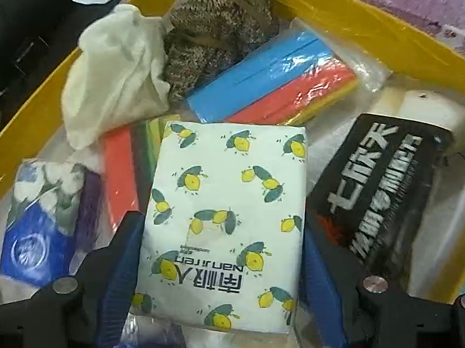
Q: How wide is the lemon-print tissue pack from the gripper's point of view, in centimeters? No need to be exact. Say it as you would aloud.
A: five centimetres
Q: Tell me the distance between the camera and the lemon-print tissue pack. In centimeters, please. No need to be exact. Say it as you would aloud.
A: ten centimetres
